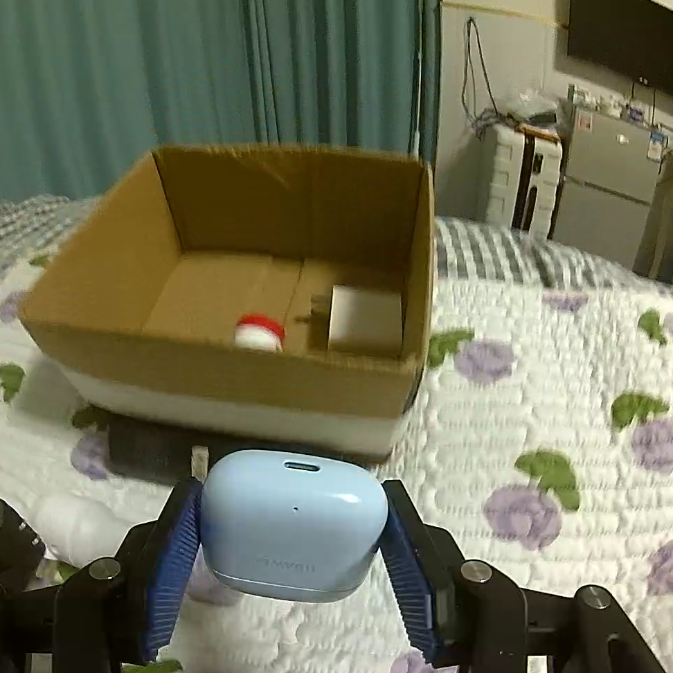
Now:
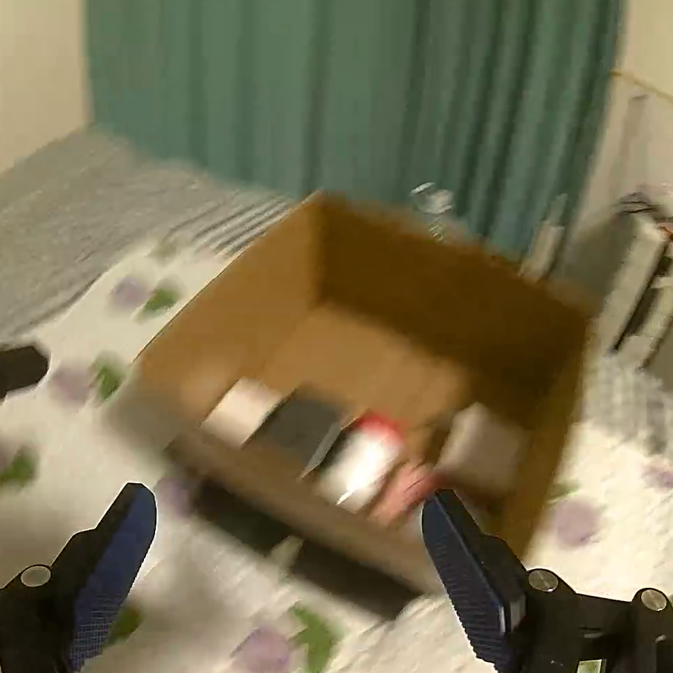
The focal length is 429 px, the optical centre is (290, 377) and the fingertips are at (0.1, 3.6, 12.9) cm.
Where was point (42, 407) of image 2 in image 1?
out of view
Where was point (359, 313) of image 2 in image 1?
[223, 252]
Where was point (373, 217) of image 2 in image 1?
[203, 150]
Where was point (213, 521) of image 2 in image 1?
[130, 464]
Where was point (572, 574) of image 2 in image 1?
[500, 407]
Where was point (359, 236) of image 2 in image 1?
[198, 169]
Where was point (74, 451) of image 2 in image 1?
out of view
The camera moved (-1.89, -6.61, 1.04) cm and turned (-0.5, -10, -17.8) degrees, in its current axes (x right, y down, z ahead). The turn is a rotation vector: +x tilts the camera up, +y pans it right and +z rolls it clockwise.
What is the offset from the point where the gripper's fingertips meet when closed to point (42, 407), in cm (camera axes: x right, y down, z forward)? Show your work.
In image 1: out of view, so can't triangulate
Depth by eye ≈ 30.7 cm
Right of the camera ≈ -20.2 cm
Down from the camera ≈ 2.4 cm
Offset = (right, down, depth) − fingertips = (-20.2, 2.4, 30.7) − (0.1, 3.6, 12.9) = (-20.3, -1.2, 17.8) cm
Between the fingers? no
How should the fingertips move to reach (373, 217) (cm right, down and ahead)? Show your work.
In image 1: (203, 150)
Lens distortion: too large to triangulate
Depth by eye ≈ 28.3 cm
Right of the camera ≈ 5.8 cm
Down from the camera ≈ -11.3 cm
Offset = (right, down, depth) − fingertips = (5.8, -11.3, 28.3) − (0.1, 3.6, 12.9) = (5.7, -14.9, 15.4) cm
Between the fingers? no
